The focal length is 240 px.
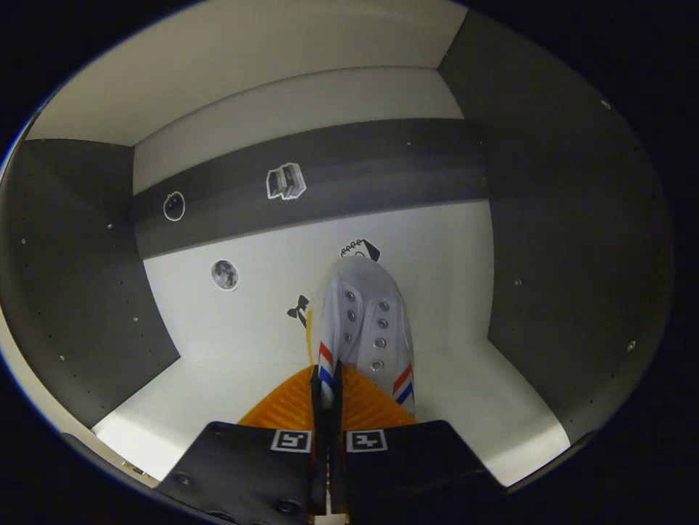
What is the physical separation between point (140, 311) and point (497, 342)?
51.7 centimetres

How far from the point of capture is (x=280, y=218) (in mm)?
249

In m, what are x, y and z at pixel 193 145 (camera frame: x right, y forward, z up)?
(-0.208, 0.228, 0.186)

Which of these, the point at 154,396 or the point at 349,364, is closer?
the point at 349,364

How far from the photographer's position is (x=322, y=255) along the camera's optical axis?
0.257 meters

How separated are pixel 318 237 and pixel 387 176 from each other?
0.108 m

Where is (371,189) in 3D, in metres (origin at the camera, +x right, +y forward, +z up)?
(0.025, 0.240, 0.089)

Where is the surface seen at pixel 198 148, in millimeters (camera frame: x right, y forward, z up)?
(-197, 229, 178)

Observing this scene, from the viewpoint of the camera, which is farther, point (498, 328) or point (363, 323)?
point (498, 328)

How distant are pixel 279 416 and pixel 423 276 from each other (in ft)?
0.730

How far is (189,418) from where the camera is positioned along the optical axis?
16.3 cm

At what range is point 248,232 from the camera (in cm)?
25.3

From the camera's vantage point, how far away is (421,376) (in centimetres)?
24.0

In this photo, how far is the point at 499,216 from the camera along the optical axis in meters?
0.222

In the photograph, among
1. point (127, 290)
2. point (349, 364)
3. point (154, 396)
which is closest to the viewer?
point (349, 364)

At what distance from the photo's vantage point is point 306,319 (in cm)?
27.3

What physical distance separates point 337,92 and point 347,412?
0.339m

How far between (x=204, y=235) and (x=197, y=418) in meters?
0.262

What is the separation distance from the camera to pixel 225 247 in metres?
0.257

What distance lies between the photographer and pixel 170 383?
8.83 inches

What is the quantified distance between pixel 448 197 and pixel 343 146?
0.438ft

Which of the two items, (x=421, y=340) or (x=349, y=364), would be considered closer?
(x=349, y=364)

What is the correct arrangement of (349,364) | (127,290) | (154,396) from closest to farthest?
(349,364)
(154,396)
(127,290)
